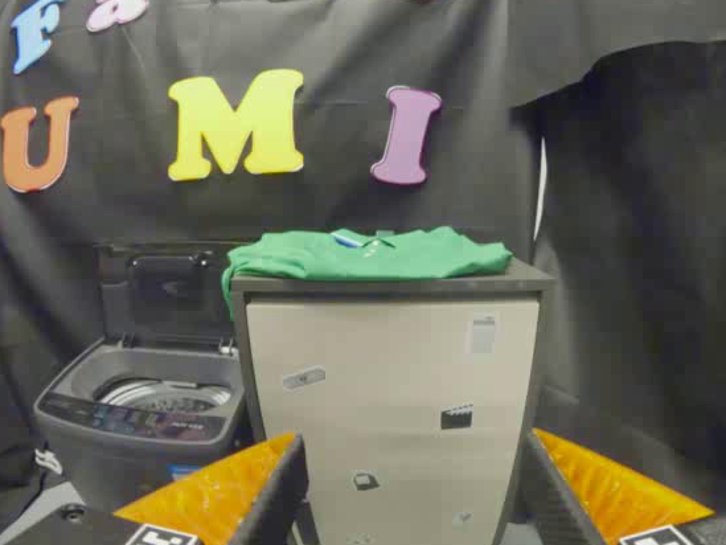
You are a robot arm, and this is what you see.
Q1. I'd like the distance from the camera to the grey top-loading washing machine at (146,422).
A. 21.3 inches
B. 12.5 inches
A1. A

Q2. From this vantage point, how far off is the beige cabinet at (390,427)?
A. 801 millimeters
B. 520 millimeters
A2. B

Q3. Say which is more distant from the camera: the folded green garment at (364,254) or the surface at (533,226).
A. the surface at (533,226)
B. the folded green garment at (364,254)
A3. A

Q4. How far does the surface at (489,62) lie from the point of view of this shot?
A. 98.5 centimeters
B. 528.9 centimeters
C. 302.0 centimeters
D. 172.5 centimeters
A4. A

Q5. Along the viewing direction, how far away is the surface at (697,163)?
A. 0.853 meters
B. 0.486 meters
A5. B

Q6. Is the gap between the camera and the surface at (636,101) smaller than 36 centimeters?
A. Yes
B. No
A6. B

